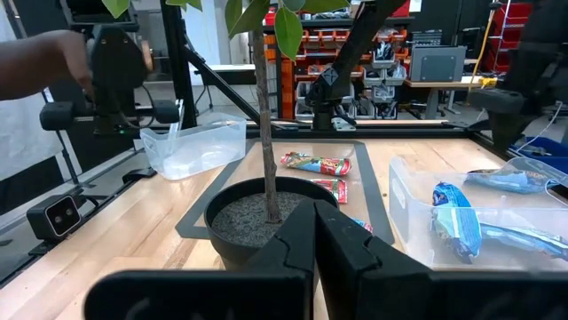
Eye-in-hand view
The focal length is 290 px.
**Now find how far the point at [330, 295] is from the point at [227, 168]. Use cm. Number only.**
52.5

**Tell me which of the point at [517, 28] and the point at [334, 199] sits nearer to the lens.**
point at [334, 199]

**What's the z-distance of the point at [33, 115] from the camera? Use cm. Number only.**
198.5

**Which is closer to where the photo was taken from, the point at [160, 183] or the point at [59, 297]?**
point at [59, 297]

